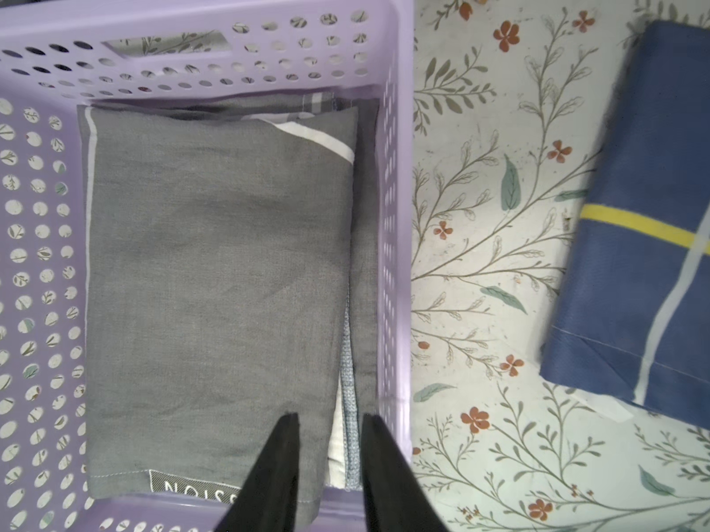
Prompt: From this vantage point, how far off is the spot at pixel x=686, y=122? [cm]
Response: 19.2 centimetres

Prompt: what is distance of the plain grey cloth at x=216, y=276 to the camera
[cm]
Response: 18.4 centimetres

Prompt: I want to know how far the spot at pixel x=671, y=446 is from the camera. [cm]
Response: 22.7 centimetres

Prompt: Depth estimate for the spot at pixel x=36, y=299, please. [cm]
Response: 18.3 centimetres

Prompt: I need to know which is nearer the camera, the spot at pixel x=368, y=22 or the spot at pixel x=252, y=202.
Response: the spot at pixel x=368, y=22

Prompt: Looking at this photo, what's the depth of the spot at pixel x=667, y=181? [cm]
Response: 19.5 centimetres

